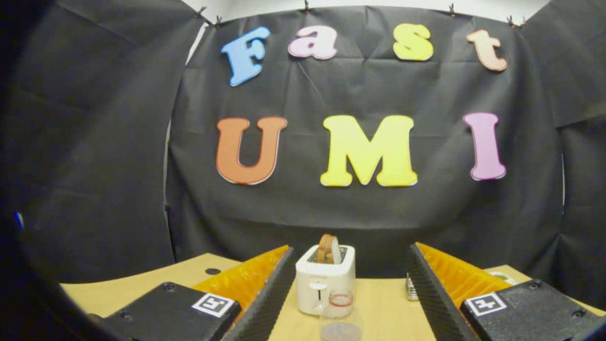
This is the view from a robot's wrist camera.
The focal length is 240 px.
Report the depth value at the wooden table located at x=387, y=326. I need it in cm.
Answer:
39.1 centimeters
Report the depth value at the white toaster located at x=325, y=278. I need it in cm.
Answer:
45.6 centimeters
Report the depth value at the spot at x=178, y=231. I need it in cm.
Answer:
102.1 centimeters
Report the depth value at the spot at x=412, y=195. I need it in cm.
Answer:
73.4 centimeters
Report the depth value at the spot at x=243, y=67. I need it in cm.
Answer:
107.3 centimeters
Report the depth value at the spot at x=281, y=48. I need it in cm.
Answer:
102.9 centimeters
